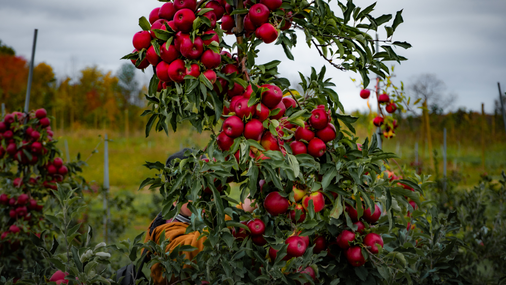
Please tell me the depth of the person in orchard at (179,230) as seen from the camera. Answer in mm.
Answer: Close to 2138 millimetres.
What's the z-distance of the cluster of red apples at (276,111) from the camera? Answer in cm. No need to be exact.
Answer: The camera is 143 centimetres from the cluster of red apples at (276,111).
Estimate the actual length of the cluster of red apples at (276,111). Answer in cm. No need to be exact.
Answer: Estimated 41 centimetres.
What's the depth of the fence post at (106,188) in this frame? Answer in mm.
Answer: Around 4150 millimetres.
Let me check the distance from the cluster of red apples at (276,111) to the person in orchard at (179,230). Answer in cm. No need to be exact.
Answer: Looks like 102 centimetres.
